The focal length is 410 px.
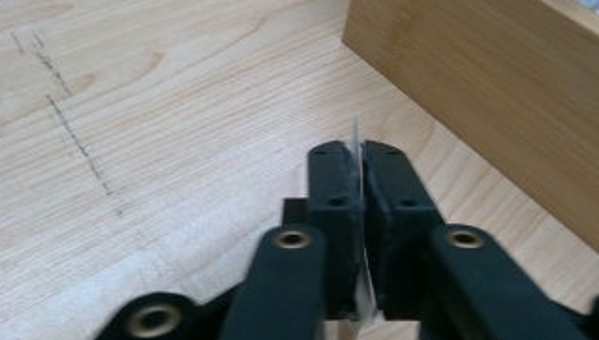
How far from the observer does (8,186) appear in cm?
16.0

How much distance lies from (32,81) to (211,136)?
86 millimetres

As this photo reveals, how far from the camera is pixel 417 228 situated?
0.258 ft

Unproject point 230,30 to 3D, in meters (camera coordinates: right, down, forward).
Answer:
(-0.038, -0.076, 0.231)

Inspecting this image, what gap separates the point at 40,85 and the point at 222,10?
0.338 feet

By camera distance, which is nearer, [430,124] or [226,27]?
[430,124]

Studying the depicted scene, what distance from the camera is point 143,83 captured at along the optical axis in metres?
0.199

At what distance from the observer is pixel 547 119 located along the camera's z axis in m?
0.160

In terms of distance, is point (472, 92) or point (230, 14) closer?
point (472, 92)

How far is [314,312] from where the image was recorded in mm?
57

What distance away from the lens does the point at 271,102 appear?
0.201 m

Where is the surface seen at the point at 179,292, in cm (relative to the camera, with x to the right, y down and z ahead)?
(-4.1, 4.2, 14.1)

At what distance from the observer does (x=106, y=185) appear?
16.4cm

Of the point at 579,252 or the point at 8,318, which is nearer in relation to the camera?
the point at 8,318

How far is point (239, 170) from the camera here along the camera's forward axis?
175 millimetres

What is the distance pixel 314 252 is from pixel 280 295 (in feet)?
0.039

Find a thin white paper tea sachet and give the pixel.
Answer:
(365,297)

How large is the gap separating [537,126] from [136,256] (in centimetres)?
16.6
